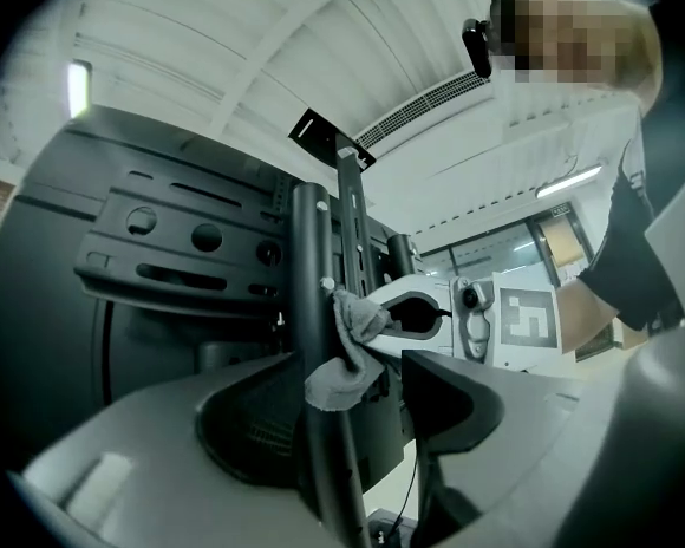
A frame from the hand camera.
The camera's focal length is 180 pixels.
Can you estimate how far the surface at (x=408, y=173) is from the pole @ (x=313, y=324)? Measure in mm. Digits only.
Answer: 1805
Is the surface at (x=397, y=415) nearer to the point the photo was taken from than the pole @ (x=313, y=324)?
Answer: no
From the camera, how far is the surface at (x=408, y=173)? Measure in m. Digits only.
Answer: 1.499
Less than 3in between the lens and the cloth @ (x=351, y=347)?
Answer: no
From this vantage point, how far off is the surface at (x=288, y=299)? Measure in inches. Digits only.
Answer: 6.8
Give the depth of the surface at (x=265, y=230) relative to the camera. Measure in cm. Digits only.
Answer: 20.0
